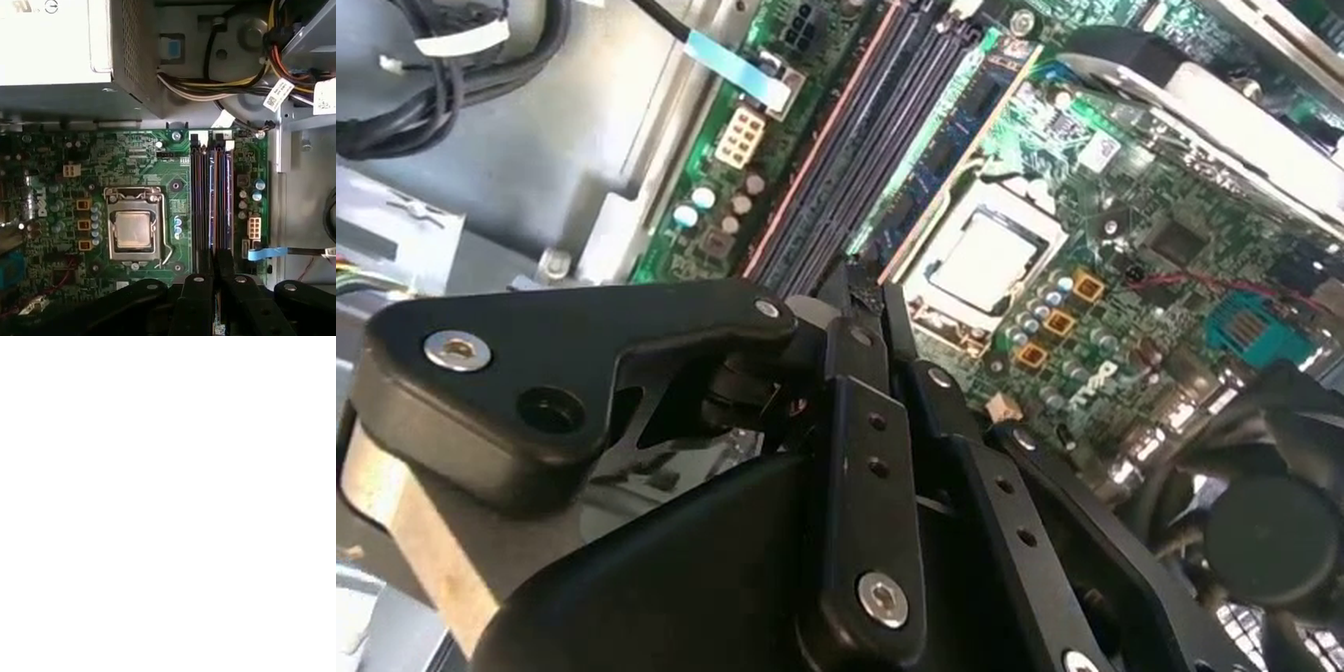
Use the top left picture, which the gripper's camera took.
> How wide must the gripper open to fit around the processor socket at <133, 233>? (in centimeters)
5 centimeters
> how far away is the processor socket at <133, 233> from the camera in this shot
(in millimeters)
253 millimeters
